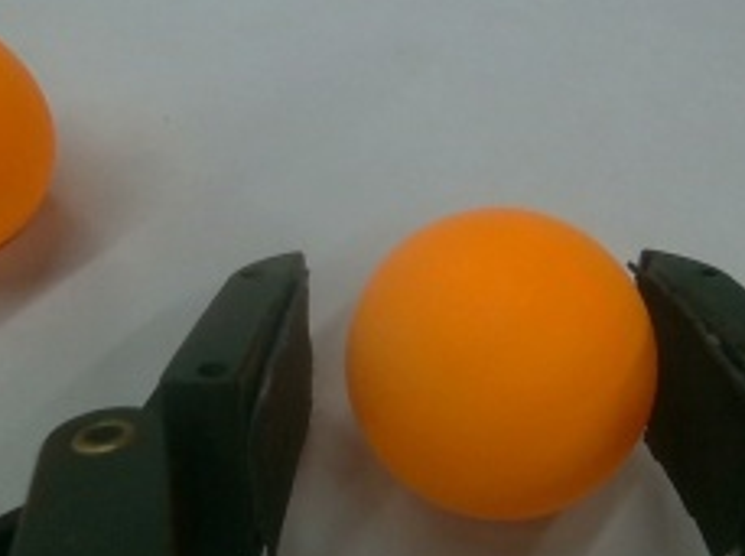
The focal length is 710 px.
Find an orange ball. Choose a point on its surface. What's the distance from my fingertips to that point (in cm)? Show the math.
Where the fingertips would meet: pixel (463, 310), depth ≈ 11.4 cm
Orange ball: pixel (502, 352), depth ≈ 6.9 cm
Forward = object depth - fingertip depth = 6.9 - 11.4 = -4.5 cm
Right of the fingertips ≈ 0.0 cm
Down from the fingertips ≈ 0.1 cm
Straight-line distance = sqrt(forward^2 + right^2 + down^2) = sqrt((-4.5)^2 + 0.0^2 + 0.1^2) = 4.5 cm
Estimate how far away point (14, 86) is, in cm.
10.4
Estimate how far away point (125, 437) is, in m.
0.058
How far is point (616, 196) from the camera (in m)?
0.138
